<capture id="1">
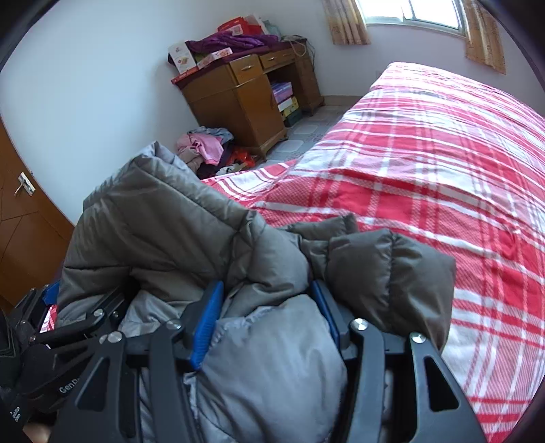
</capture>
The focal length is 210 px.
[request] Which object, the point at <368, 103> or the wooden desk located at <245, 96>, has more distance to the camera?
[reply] The wooden desk located at <245, 96>
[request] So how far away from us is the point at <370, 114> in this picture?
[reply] 252 mm
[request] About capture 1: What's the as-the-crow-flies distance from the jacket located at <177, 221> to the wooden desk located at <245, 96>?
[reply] 1256 mm
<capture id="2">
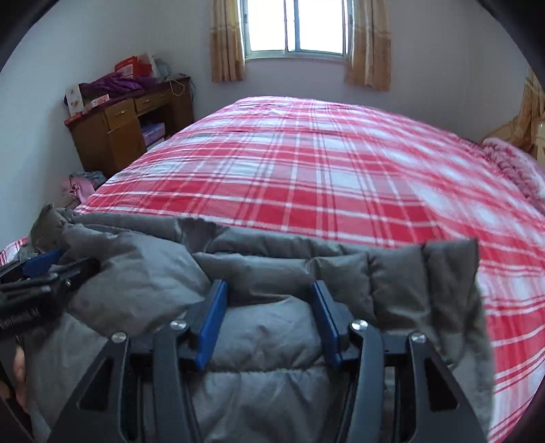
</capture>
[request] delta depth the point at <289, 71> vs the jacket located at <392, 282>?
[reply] 1303 mm
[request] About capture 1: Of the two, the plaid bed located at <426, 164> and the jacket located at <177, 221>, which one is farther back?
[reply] The plaid bed
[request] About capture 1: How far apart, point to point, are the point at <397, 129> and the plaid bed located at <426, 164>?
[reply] 84 mm
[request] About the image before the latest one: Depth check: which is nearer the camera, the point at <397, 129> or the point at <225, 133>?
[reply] The point at <397, 129>
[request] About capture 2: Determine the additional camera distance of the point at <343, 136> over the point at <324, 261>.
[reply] 331 mm
